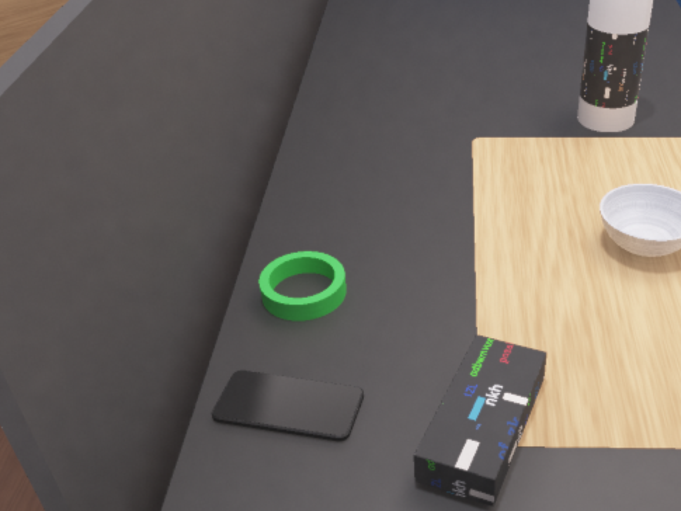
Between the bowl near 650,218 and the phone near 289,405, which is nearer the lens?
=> phone
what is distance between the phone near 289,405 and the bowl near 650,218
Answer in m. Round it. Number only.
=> 0.52
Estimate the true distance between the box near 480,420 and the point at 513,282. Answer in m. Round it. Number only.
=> 0.25
